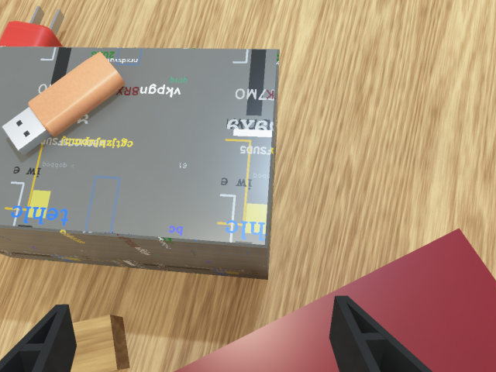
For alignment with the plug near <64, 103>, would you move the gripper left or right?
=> left
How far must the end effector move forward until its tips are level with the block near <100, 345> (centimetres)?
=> 5.6 centimetres
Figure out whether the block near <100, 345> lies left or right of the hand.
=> left
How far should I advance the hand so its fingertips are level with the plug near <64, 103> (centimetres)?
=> 6.8 centimetres
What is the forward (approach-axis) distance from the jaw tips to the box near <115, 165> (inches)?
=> 2.2 inches
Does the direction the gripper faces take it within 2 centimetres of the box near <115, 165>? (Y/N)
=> N
